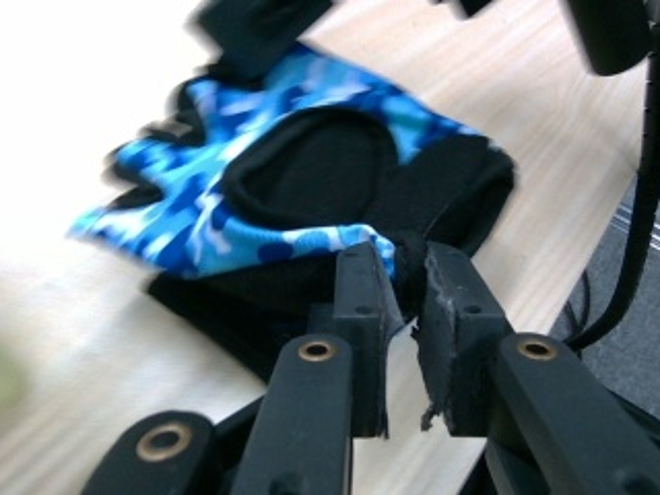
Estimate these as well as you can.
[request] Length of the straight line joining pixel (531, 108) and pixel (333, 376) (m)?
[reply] 0.228
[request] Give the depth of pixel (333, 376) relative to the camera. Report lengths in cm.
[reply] 6.2
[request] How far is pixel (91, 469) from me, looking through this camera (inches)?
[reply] 4.9
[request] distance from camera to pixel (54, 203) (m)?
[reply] 0.180
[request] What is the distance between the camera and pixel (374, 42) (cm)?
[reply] 26.9
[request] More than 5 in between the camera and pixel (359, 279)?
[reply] nope
